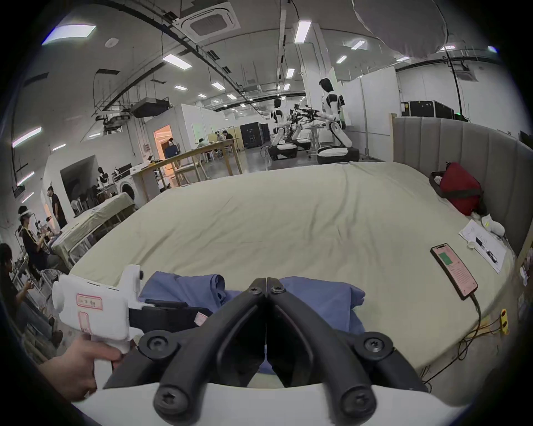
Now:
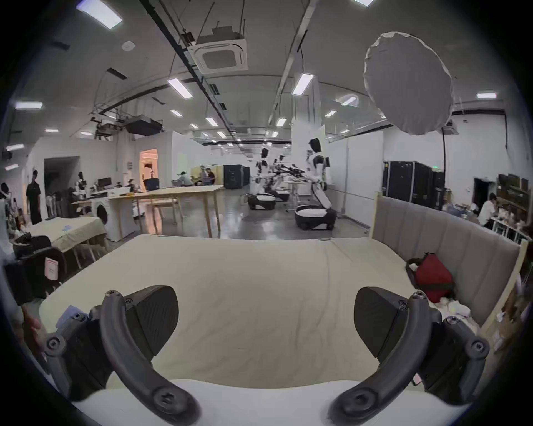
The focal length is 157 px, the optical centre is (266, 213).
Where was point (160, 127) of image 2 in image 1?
[167, 104]
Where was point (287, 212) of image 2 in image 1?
[310, 157]
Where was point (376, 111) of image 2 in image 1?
[390, 53]
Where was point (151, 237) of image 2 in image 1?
[175, 189]
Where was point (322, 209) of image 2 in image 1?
[344, 148]
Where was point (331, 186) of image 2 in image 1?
[351, 128]
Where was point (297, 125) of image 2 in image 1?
[307, 73]
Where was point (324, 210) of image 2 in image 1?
[345, 149]
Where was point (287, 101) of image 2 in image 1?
[292, 52]
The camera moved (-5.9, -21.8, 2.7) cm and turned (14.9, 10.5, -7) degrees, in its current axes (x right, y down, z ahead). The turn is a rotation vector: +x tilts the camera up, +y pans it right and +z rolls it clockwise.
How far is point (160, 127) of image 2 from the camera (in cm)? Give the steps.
Same point in image 1: (167, 104)
Lens distortion: too large to triangulate
Estimated depth ≈ 534.0 cm
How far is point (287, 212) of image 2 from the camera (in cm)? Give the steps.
Same point in image 1: (310, 157)
Lens distortion: small
With the camera's turn undone = (310, 157) rotated by (-14.9, -10.5, 7) degrees = (282, 205)
Parallax in y = 205 − 212 = -7 px, too small to triangulate
Estimated depth ≈ 378.7 cm
